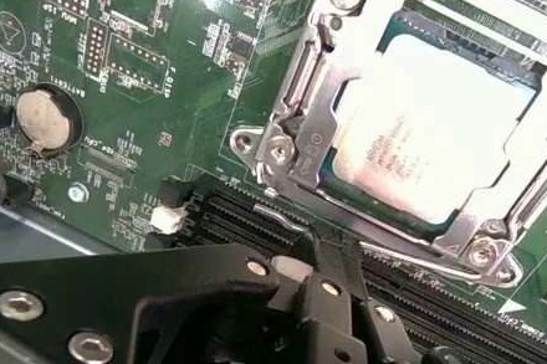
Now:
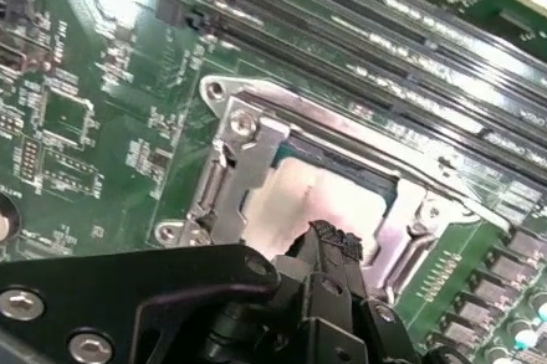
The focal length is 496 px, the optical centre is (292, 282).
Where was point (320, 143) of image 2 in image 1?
[444, 16]
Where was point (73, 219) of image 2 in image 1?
[140, 123]
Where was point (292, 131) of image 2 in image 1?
[409, 0]
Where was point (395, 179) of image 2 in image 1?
[541, 68]
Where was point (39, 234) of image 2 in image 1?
[101, 141]
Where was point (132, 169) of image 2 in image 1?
[208, 60]
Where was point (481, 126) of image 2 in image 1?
out of view
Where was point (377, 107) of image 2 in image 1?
out of view
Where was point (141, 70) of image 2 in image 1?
out of view
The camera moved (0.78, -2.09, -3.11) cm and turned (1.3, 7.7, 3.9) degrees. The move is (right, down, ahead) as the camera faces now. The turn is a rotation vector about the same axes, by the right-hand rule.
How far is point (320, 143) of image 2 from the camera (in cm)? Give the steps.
Same point in image 1: (444, 16)
Lens distortion: small
Corrected for the turn = (444, 16) rotated by (-1.3, -7.7, -3.9) degrees = (355, 31)
Disparity in y = 31 - 143 = -112 px
Pixels from centre = 31 - 282 = -251 px
Depth = (focal length * move down - pixels from centre * move ahead) / disparity = (496 * (-2.09) - (-251) * (-3.11)) / (-112) = (-1036.64 - 780.61) / (-112) = -1817.25 / (-112) = 16.2 cm
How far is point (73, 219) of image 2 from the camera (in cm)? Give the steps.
Same point in image 1: (140, 123)
Lens distortion: small
Corrected for the turn = (140, 123) rotated by (-1.3, -7.7, -3.9) degrees = (54, 141)
Disparity in y = 141 - 219 = -78 px
Pixels from centre = 141 - 282 = -141 px
Depth = (focal length * move down - pixels from centre * move ahead) / disparity = (496 * (-2.09) - (-141) * (-3.11)) / (-78) = (-1036.64 - 438.51) / (-78) = -1475.15 / (-78) = 18.9 cm
